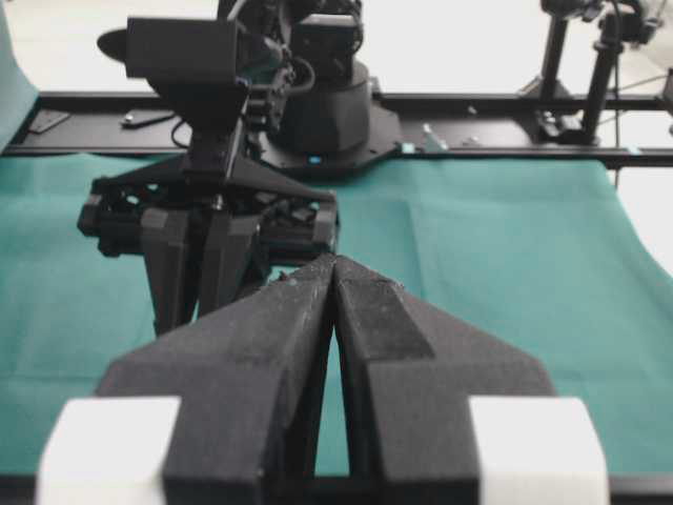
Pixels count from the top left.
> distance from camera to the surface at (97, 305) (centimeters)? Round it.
52 cm
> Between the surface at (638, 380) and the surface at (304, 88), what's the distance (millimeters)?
368 mm
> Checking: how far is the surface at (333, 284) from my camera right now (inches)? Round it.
4 in
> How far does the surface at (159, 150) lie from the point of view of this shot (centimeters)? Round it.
71 cm
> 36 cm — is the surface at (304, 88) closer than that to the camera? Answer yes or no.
No
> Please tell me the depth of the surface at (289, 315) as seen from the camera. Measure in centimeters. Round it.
8 cm
